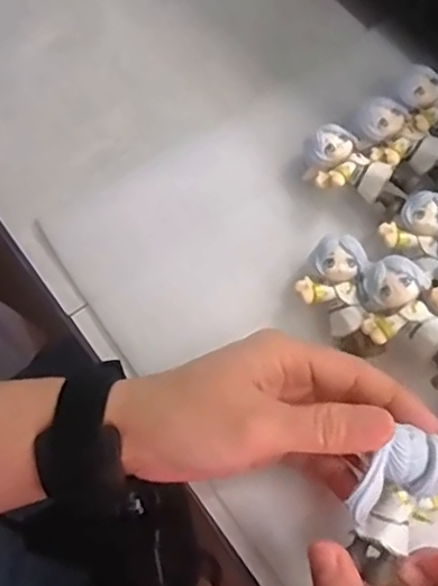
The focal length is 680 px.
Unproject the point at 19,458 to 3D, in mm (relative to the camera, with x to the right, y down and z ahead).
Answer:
(-84, 69, 290)

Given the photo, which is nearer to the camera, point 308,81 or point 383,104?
point 383,104

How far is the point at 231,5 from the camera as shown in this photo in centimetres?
43.8

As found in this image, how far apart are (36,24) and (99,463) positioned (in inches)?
11.22

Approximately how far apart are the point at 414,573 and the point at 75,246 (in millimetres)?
222

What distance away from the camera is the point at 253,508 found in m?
0.32

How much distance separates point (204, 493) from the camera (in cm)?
32.3

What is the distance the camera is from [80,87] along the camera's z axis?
1.328 feet

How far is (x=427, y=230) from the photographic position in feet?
1.14

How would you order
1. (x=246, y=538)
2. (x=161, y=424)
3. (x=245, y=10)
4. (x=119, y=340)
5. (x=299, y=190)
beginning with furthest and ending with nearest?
(x=245, y=10), (x=299, y=190), (x=119, y=340), (x=246, y=538), (x=161, y=424)

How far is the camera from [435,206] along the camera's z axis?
35.1 cm

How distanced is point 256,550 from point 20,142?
0.25 meters

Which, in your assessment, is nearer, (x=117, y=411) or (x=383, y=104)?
(x=117, y=411)

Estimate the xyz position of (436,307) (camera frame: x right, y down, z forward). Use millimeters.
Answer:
(100, 7, 317)

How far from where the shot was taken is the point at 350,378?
0.29m

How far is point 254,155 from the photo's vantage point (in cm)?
38.9

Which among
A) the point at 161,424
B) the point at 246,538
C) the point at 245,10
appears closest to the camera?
the point at 161,424

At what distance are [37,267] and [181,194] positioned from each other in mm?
87

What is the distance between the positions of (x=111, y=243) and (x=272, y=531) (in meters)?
0.16

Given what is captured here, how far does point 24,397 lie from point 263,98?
0.23 m

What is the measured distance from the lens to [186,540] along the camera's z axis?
2.067ft

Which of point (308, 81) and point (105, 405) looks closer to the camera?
point (105, 405)

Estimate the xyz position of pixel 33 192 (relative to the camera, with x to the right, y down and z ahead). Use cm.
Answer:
(-10.3, -5.5, 37.6)
